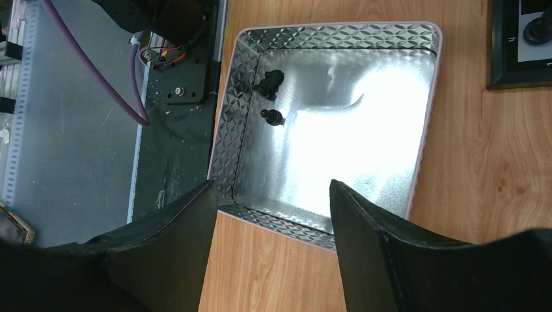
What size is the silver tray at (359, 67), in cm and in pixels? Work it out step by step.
True size: about 17.7 cm
Opposite edges: (300, 238), (343, 24)
Size in pixels = sqrt((343 - 300)^2 + (238 - 24)^2) = 218 px
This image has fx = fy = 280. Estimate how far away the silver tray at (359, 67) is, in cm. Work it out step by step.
Depth = focal length * true size / size in pixels = 280 * 17.7 / 218 = 22.7 cm
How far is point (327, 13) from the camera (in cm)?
27.4
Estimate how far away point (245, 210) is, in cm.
28.3
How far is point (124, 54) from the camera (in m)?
0.410
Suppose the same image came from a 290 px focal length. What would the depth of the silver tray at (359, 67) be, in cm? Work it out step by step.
Depth = focal length * true size / size in pixels = 290 * 17.7 / 218 = 23.5 cm
